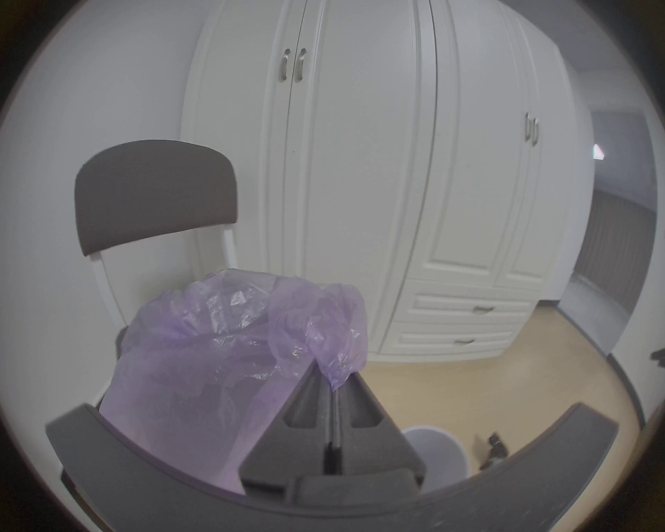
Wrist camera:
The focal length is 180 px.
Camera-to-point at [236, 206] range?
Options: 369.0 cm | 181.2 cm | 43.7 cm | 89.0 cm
43.7 cm
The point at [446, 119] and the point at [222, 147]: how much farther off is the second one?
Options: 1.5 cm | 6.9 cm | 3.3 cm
6.9 cm
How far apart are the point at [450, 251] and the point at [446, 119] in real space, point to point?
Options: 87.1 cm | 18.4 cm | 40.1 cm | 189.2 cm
40.1 cm
